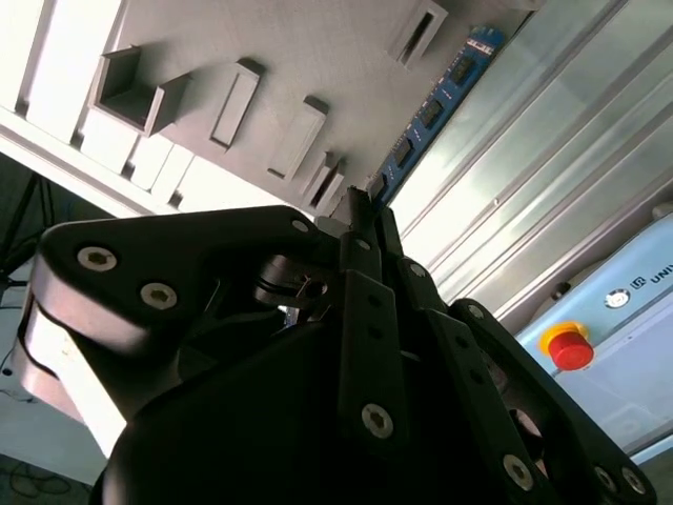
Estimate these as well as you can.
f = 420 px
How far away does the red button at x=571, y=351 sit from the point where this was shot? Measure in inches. That's 12 inches.
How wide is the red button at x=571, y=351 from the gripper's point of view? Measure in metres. It's about 0.03 metres across.
